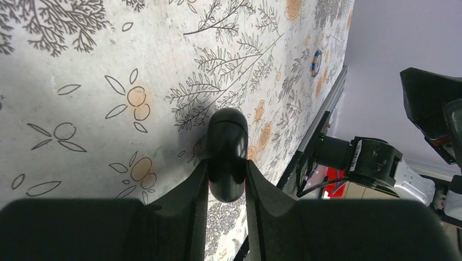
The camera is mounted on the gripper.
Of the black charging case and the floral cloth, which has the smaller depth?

The floral cloth is nearer.

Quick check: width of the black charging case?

My estimate is 0.022 meters.

